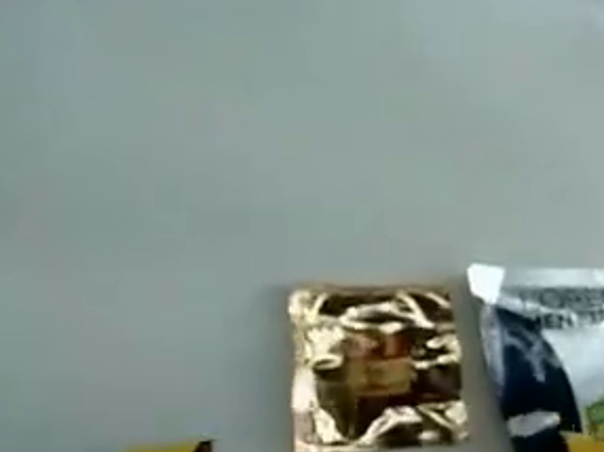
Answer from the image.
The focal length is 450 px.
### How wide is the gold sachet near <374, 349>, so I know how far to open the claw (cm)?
6.1 cm

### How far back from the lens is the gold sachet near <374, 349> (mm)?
160 mm

